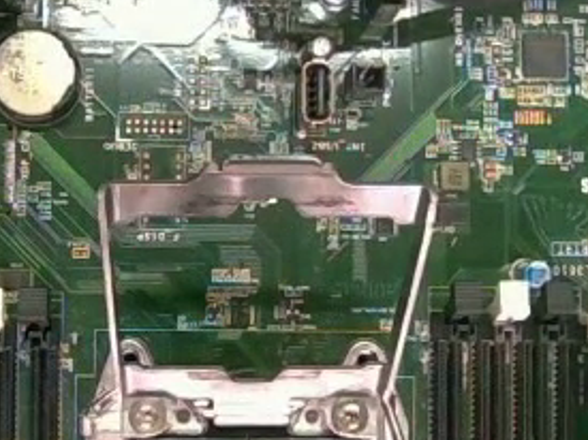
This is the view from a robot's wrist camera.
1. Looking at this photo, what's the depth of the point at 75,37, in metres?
Around 0.201 m.
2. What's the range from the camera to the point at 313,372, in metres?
Around 0.196 m.
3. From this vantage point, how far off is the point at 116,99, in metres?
Around 0.201 m.
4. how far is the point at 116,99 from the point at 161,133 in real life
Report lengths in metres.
Around 0.013 m.
